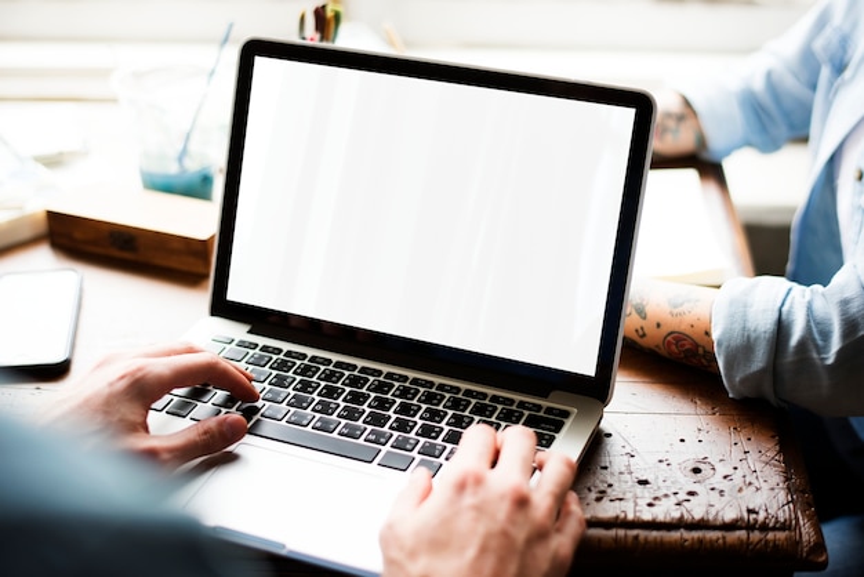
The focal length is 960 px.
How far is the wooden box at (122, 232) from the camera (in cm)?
96.1
